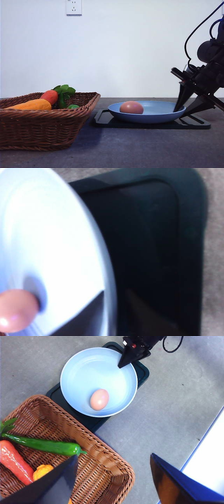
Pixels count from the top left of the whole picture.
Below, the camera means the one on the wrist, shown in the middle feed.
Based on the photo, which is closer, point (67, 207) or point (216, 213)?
point (216, 213)

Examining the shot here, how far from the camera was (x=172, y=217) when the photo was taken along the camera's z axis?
9.7 centimetres

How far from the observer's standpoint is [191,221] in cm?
9.1

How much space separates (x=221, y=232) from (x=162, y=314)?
0.059 meters

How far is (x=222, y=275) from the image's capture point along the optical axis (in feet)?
0.297

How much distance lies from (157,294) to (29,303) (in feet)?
0.431

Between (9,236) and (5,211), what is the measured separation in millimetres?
30

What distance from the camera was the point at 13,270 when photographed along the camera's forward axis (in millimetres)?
212

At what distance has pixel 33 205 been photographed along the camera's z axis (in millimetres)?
160

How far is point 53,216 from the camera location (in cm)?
14.8

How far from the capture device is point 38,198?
0.496 ft

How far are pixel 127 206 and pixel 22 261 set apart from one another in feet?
0.476

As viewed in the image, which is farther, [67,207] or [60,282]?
[60,282]

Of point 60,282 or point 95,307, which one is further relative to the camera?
point 60,282

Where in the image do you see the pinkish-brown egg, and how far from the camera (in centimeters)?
(12,310), 16.5 centimeters

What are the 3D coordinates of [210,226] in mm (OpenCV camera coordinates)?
(51, -13, 90)

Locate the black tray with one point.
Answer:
[159, 237]

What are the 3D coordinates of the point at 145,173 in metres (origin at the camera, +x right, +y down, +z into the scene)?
(0.019, -0.044, 0.099)

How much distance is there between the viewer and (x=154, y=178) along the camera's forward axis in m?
0.097

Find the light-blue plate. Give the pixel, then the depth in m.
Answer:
[46, 229], 0.160 m
